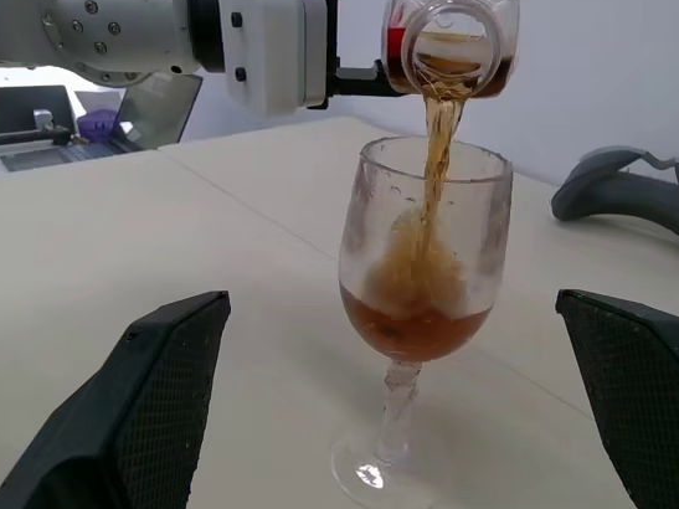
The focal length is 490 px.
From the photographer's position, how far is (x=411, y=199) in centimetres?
17.8

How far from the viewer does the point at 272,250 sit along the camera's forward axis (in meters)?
0.48

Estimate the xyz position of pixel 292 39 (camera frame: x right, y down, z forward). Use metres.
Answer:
(-0.017, -0.079, 0.180)

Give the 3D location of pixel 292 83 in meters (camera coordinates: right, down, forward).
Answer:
(-0.018, -0.065, 0.188)

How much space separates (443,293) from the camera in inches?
7.42

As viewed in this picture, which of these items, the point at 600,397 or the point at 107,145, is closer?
the point at 600,397

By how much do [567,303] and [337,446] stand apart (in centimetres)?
21.1

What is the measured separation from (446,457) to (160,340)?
24.3cm

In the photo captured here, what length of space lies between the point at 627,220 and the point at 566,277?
0.20 meters

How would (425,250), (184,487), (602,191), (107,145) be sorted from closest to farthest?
(184,487), (425,250), (602,191), (107,145)

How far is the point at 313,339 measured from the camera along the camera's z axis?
0.36 metres

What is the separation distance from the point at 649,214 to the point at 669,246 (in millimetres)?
42

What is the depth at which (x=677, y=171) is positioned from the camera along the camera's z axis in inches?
19.48

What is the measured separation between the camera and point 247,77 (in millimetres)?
191

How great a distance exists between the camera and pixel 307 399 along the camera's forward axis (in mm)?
308

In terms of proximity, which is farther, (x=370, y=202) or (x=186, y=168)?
(x=186, y=168)

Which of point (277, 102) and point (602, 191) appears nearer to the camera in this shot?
point (277, 102)

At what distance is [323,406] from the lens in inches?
11.96

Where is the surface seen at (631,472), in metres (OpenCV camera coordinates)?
(0.047, 0.035, 0.076)

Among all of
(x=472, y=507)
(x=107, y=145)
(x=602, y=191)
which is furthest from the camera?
(x=107, y=145)

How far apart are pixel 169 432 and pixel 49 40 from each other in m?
0.23

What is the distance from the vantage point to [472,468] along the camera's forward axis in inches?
10.59

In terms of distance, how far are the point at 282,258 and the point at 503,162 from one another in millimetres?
298
